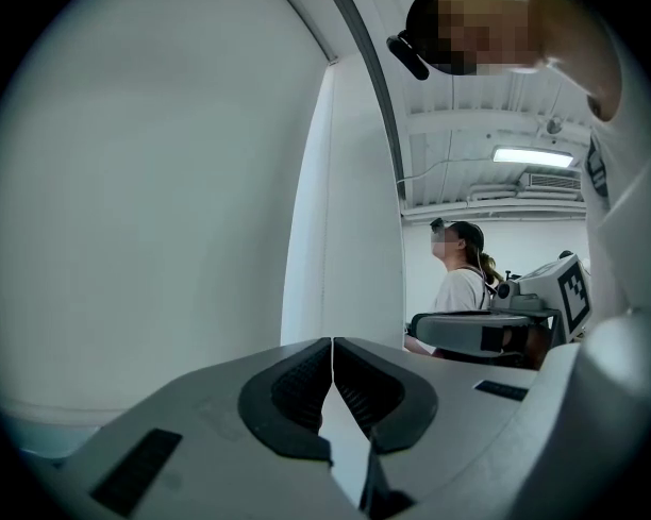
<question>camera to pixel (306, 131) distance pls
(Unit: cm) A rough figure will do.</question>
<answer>About 37 cm</answer>
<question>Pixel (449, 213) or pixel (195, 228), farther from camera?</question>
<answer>Pixel (449, 213)</answer>
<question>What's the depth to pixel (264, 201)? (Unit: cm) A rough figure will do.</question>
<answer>About 25 cm</answer>
